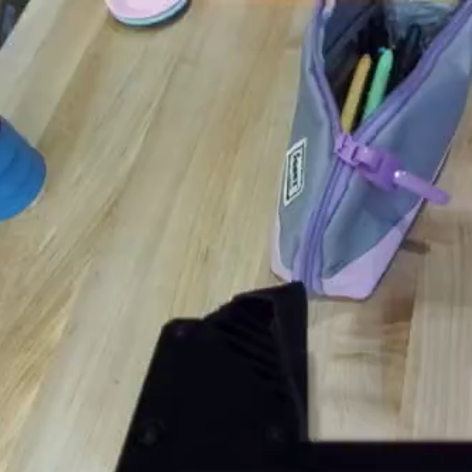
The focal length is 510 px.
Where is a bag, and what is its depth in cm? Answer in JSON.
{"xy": [359, 174], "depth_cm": 27.3}
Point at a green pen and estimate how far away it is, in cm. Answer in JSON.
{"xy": [385, 62], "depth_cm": 36.5}
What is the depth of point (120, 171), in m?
0.402
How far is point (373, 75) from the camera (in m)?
0.374
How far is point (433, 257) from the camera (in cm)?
34.1
